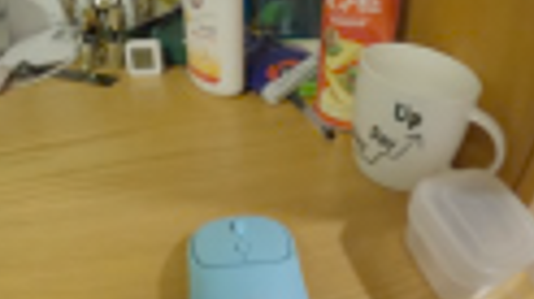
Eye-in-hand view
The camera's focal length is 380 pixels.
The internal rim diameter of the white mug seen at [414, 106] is 0.086 m.
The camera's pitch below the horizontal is 37 degrees.
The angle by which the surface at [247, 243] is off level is 9 degrees.
